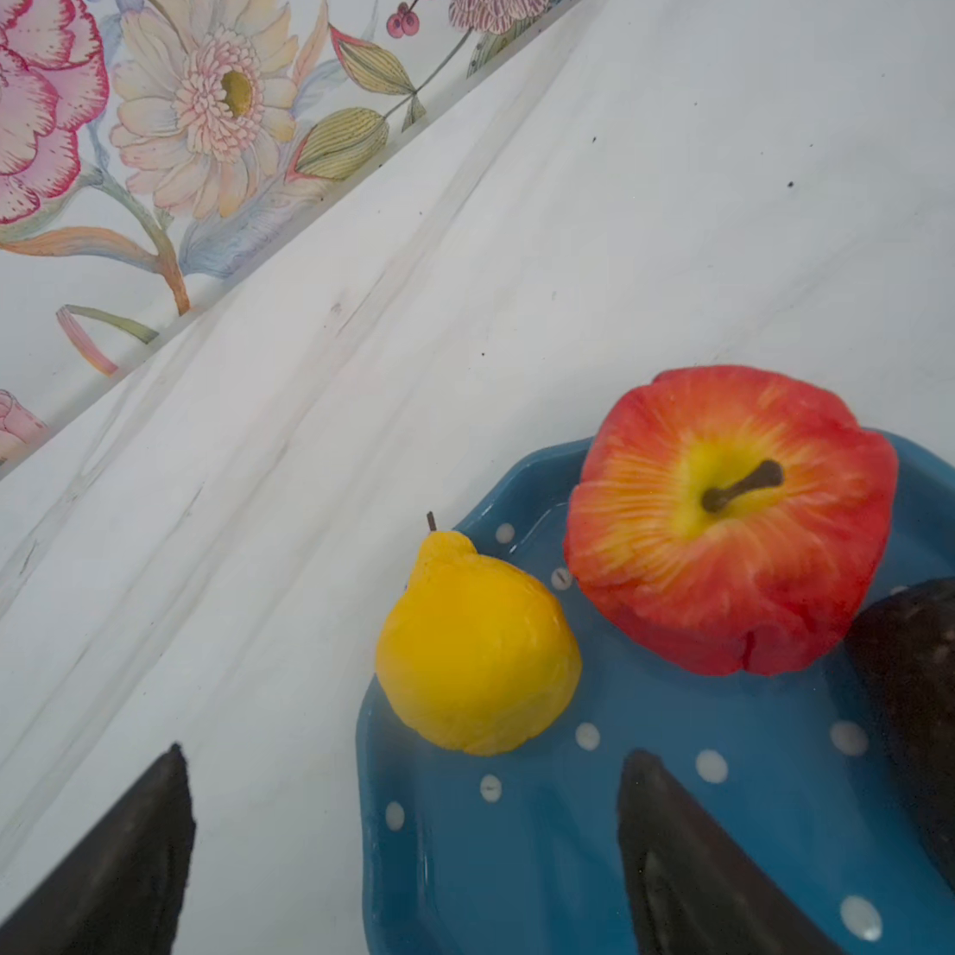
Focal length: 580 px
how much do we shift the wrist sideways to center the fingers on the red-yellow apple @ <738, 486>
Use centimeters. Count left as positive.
-6.6

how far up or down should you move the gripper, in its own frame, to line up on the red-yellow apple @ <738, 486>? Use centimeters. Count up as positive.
3.1

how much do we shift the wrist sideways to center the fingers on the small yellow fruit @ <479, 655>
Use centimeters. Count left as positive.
-1.8

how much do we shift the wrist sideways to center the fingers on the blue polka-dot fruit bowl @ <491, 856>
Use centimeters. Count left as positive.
-2.5

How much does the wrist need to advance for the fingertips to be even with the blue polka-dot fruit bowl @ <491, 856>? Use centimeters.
3.8

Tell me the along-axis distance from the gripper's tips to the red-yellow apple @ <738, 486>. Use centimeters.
3.8

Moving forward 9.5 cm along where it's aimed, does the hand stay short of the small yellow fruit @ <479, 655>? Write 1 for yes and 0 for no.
0

